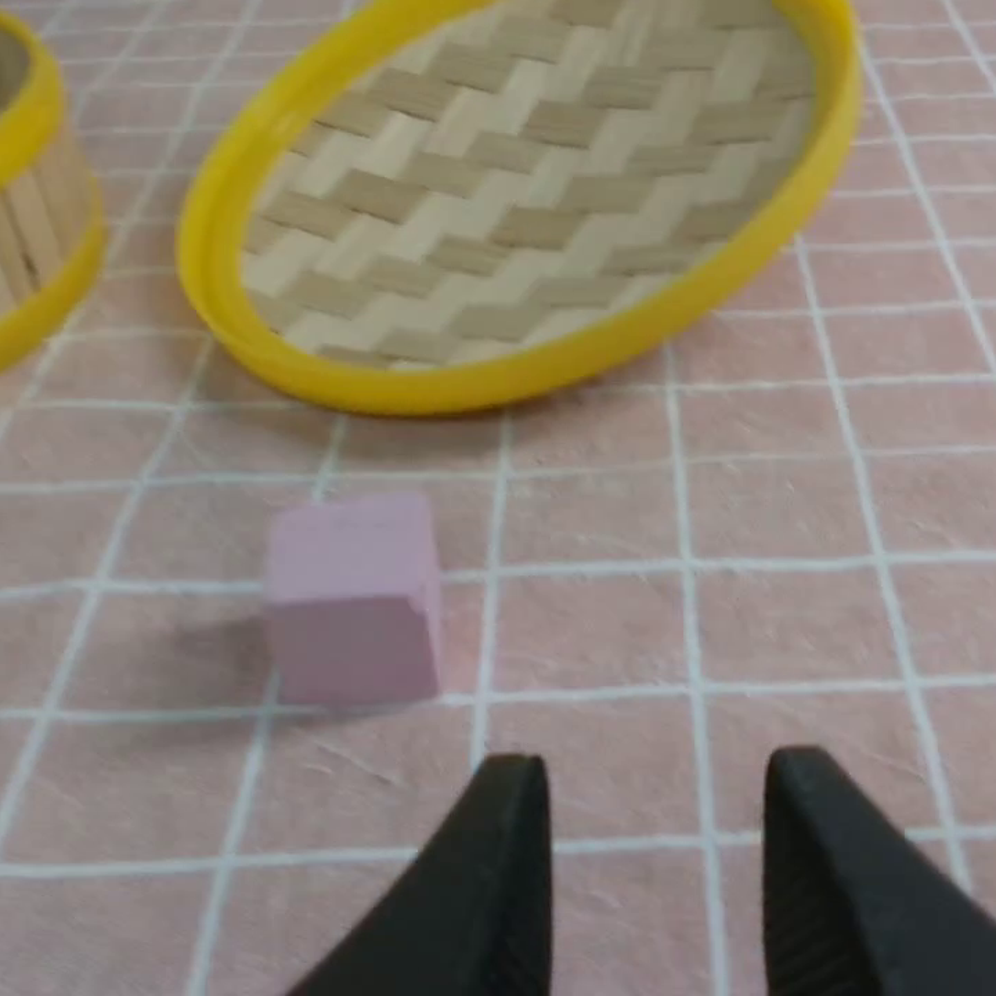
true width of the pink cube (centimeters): 3.4
